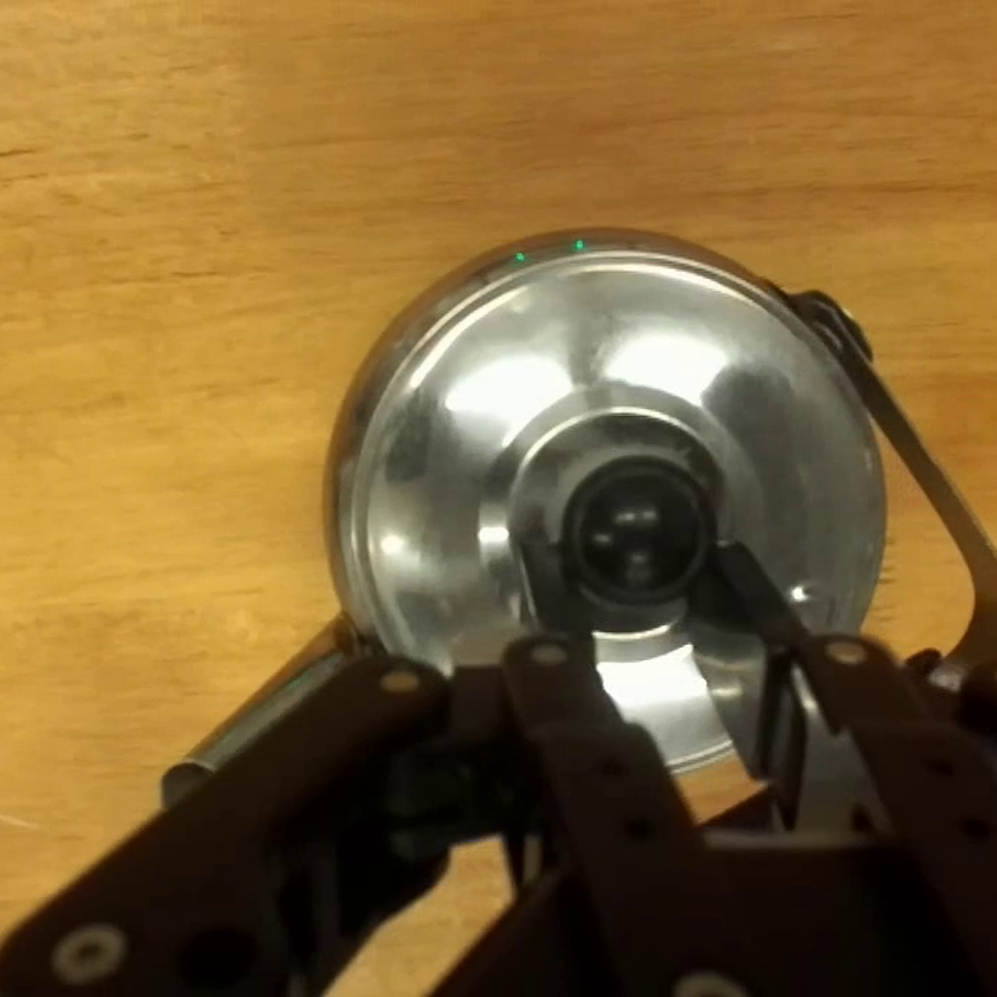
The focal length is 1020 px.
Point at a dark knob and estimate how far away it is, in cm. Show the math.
Position in the image: (639, 520)
Opposite edges: (565, 531), (710, 531)
Apparent size = 710 - 565 = 145 px
Real size ~ 2.4 cm
Distance from the camera = focal length * real size / apparent size = 1020 * 2.4 / 145 = 16.9 cm
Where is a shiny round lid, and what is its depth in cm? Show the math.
Position in the image: (596, 350)
Opposite edges: (329, 466), (866, 416)
Apparent size = sqrt((866 - 329)**2 + (466 - 416)**2) = 539 px
Real size ~ 9.7 cm
Distance from the camera = focal length * real size / apparent size = 1020 * 9.7 / 539 = 18.4 cm
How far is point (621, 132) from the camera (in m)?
0.255
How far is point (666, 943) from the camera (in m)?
0.073
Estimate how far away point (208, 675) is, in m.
0.266
